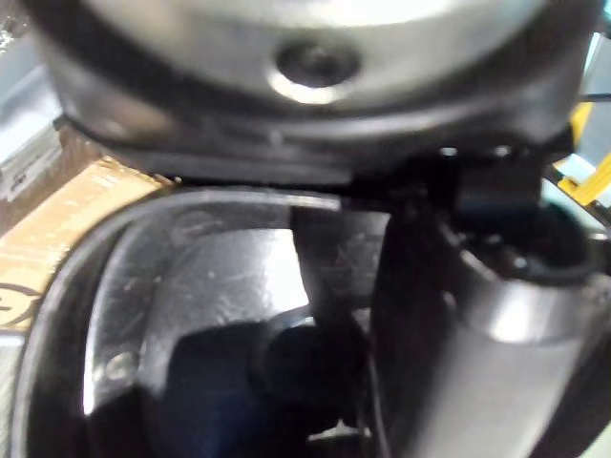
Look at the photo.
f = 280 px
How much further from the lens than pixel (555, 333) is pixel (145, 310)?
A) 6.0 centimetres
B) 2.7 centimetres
A
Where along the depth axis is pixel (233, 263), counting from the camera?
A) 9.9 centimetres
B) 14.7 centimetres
A
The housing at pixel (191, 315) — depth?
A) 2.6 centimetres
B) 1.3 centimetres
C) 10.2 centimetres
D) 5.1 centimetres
C
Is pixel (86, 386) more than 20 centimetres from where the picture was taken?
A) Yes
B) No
B
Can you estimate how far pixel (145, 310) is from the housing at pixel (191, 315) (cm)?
1.6 centimetres
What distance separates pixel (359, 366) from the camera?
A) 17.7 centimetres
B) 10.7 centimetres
B
